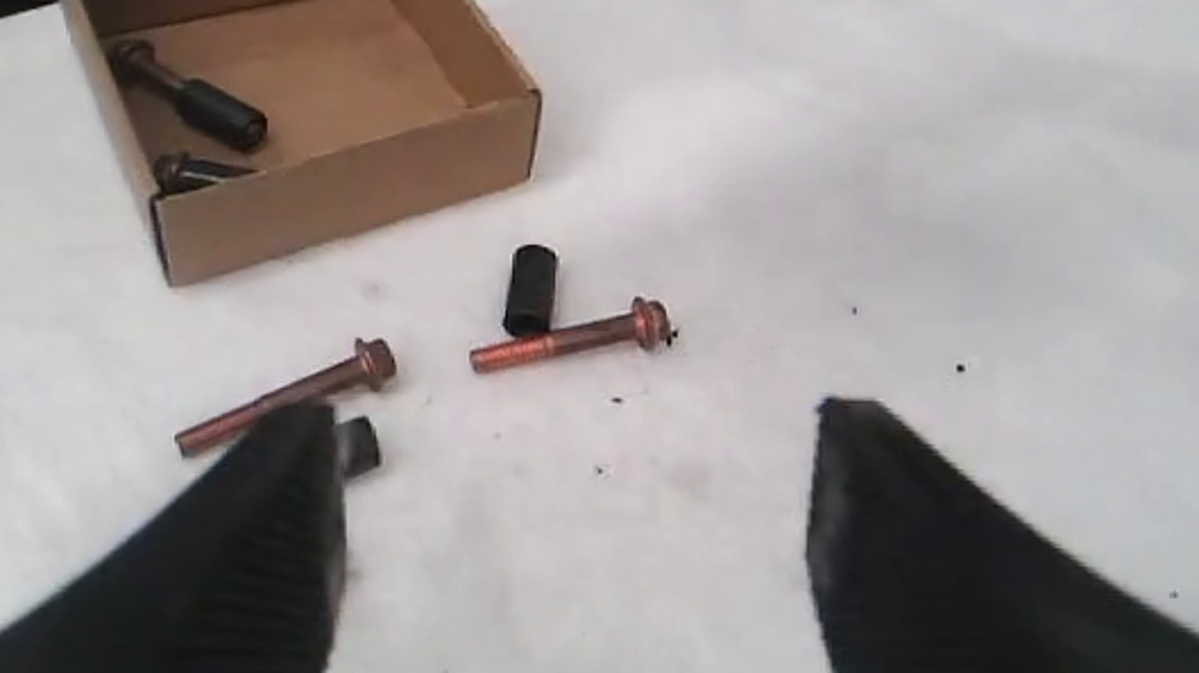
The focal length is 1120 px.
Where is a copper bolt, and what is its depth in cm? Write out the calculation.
Position in the image: (368, 368)
Edge pixels: (189, 457), (390, 353)
Size in pixels = √((390 - 189)² + (457 - 353)²) = 226 px
Actual size ≈ 7.1 cm
Distance from the camera = focal length · actual size / size in pixels = 1120 · 7.1 / 226 = 35.2 cm
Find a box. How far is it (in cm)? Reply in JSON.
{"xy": [327, 16], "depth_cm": 51.5}
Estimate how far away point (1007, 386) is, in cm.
42.0
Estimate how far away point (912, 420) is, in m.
0.404
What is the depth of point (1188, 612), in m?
0.365
